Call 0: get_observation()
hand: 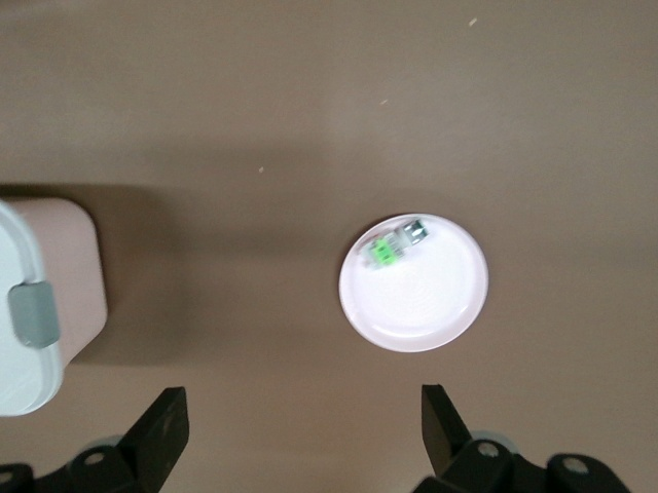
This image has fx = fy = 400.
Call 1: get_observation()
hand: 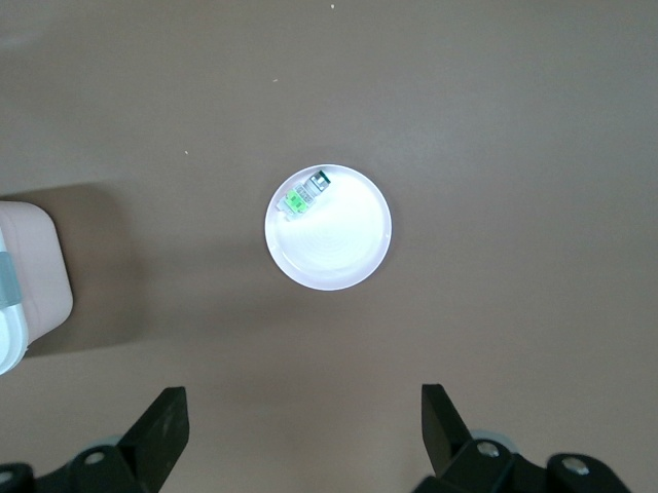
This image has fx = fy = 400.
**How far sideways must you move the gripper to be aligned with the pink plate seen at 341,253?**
right: 2.9 centimeters

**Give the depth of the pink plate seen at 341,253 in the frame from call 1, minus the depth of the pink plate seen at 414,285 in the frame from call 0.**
8.1 centimeters

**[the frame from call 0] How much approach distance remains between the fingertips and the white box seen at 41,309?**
about 22.0 centimeters

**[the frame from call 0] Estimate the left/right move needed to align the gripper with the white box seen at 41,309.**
left: 26.9 centimeters

